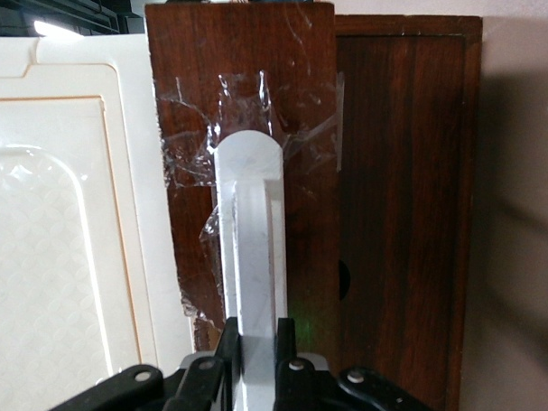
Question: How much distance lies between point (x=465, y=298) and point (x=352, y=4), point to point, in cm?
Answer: Roughly 39.0 centimeters.

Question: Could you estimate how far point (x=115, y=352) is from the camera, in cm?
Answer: The depth is 26.9 centimeters.

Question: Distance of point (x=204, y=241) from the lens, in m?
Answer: Roughly 0.170 meters from the viewpoint.

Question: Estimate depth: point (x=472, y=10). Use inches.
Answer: 9.2 inches from the camera.

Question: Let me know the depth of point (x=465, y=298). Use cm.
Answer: Roughly 26.6 centimeters.

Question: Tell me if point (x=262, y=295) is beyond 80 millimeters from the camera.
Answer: yep

